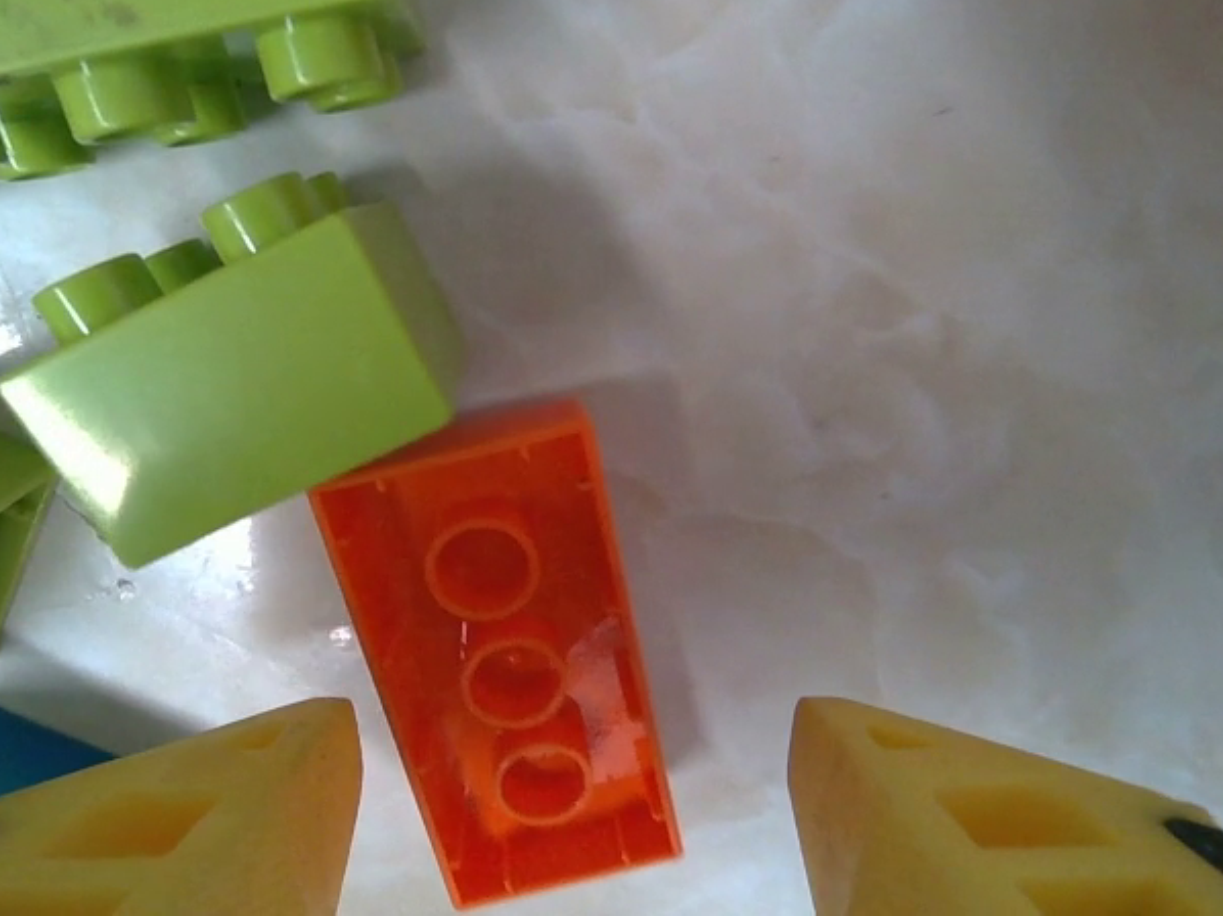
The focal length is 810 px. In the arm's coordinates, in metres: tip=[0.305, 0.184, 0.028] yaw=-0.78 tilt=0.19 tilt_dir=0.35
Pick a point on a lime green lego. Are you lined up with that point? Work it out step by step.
Lime green lego: at (191, 405)
Spot straight below the gripper: (570, 698)
Error right in the image ≈ -0.032 m
Error up in the image ≈ 0.044 m
Image right, in the arm's axes = (cos(yaw), sin(yaw)) = (cos(-0.78), sin(-0.78)) = (0.711, -0.703)
Image up, in the arm's axes = (-sin(yaw), cos(yaw)) = (0.703, 0.711)
Move = error right * image right + error up * image up = -0.032 * (0.711, -0.703) + 0.044 * (0.703, 0.711) = (0.008, 0.054) m
New position = tip + move = (0.305, 0.184) + (0.008, 0.054) = (0.313, 0.238) m
Distance to move = sqrt(0.008^2 + 0.054^2) = 0.055 m
Lined up (within 0.02 m)? 0.055 >= 0.02, so no
